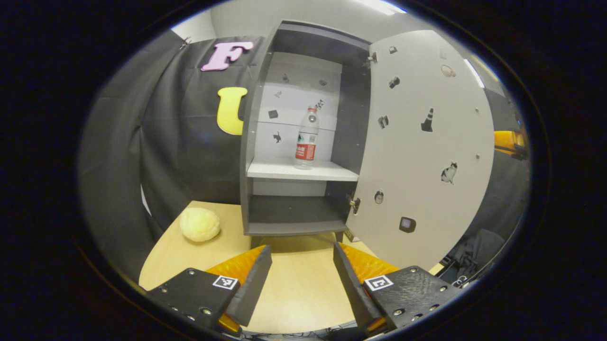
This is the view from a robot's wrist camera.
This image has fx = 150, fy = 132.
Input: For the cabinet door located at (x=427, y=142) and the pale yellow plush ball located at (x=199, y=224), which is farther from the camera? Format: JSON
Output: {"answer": "pale yellow plush ball"}
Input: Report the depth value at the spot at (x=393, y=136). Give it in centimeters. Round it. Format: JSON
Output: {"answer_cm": 33}
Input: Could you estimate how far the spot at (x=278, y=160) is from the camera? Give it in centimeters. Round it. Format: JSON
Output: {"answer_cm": 62}
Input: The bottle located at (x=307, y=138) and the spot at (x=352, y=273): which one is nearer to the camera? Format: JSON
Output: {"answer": "spot at (x=352, y=273)"}
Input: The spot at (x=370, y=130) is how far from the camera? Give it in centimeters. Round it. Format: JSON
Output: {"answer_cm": 43}
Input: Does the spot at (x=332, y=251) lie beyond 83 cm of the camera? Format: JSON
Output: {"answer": false}
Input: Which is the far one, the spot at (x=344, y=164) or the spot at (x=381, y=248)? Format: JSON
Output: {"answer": "spot at (x=344, y=164)"}
